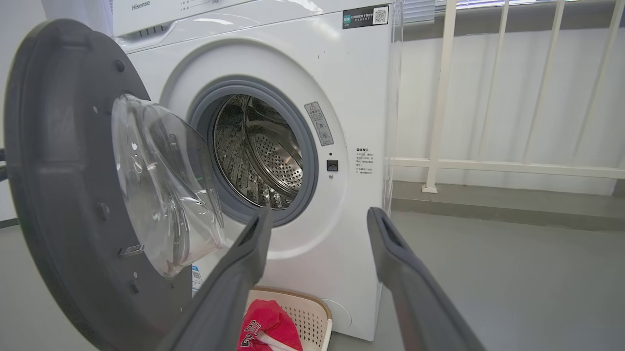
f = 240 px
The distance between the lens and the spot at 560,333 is 591 mm.
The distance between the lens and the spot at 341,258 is 525 mm.
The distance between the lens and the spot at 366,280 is 523 mm.
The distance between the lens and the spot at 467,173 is 1333 mm.
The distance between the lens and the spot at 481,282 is 783 mm.
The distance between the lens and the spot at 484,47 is 1077 mm.
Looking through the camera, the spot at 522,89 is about 1078 mm away.
